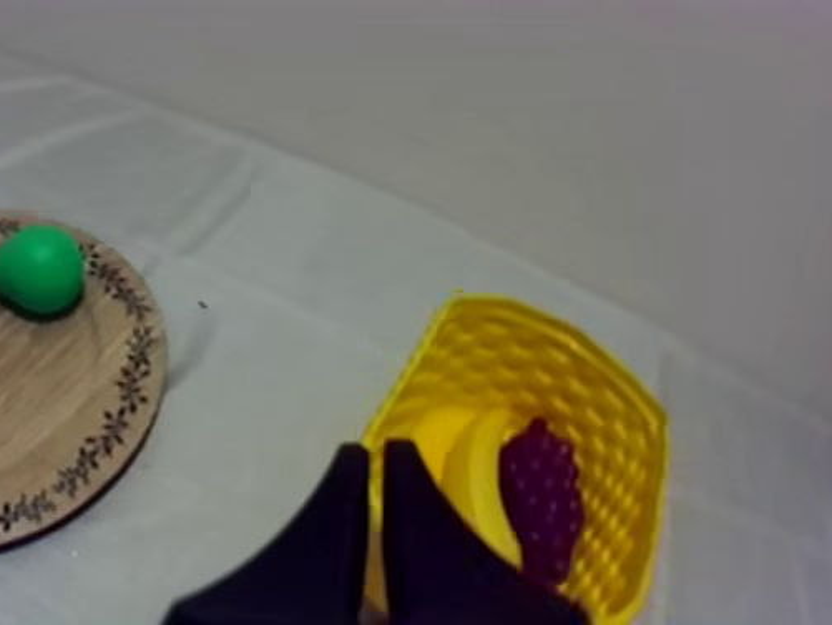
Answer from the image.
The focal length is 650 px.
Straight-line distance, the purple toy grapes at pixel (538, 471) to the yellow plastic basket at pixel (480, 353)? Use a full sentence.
Taking depth into account, the purple toy grapes at pixel (538, 471) and the yellow plastic basket at pixel (480, 353) are 9.3 cm apart.
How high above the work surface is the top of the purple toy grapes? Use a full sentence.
The top of the purple toy grapes is 4.8 cm above the work surface.
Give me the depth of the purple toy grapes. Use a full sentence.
From the viewpoint of this photo, the purple toy grapes is 41.9 cm away.
